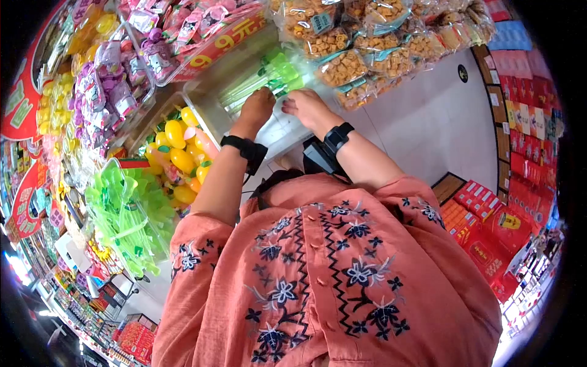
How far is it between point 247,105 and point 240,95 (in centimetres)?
16.4

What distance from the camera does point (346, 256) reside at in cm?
17.0

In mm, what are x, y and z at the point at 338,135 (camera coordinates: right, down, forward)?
(99, -83, 319)

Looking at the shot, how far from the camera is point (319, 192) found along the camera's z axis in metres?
0.341

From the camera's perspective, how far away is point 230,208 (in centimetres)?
30.9

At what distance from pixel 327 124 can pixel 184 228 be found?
0.310 meters

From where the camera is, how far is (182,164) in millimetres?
479

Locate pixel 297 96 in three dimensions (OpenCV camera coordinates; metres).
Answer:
(0.031, -0.177, 0.360)

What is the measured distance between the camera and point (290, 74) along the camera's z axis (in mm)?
488

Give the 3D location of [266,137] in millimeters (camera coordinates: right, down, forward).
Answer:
(-49, -136, 562)

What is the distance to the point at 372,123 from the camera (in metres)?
1.211

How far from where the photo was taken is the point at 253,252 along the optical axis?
0.686ft

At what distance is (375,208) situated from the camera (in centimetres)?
22.8

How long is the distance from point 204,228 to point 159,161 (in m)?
0.333

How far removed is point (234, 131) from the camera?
34.8cm

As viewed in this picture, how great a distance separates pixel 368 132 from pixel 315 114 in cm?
109.0
